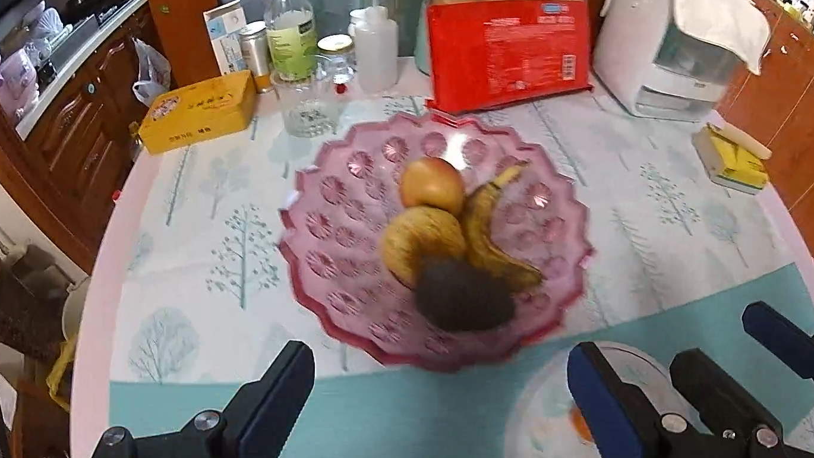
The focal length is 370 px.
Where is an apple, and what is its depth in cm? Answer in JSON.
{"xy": [433, 187], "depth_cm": 33.0}
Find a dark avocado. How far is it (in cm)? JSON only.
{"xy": [463, 296], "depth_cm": 26.5}
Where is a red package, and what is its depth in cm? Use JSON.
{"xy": [507, 43], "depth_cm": 42.5}
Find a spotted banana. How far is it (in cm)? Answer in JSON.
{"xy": [477, 231], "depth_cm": 34.2}
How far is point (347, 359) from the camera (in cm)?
30.7
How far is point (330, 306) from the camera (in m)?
0.27
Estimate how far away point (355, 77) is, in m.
0.53
